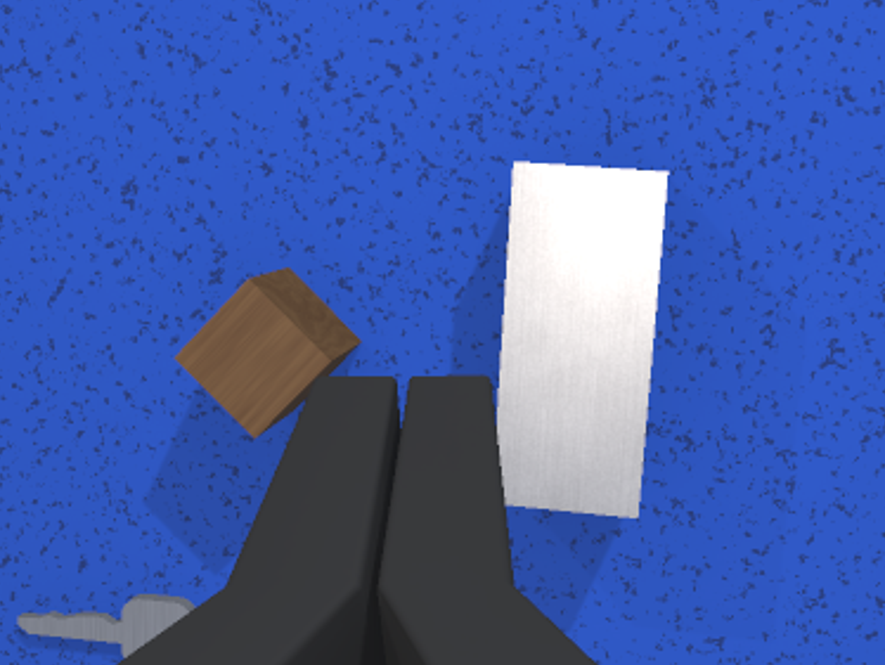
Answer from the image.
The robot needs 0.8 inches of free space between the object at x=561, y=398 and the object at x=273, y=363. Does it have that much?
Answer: Yes.
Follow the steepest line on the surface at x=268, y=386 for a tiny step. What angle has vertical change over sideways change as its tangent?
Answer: 0°.
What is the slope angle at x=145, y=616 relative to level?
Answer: 0°.
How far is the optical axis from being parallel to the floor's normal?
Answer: 14°.
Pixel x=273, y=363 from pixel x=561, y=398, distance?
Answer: 2.7 inches.
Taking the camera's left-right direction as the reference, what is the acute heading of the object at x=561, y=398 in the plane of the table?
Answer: 87°.
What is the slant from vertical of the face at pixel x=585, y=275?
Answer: 90°.
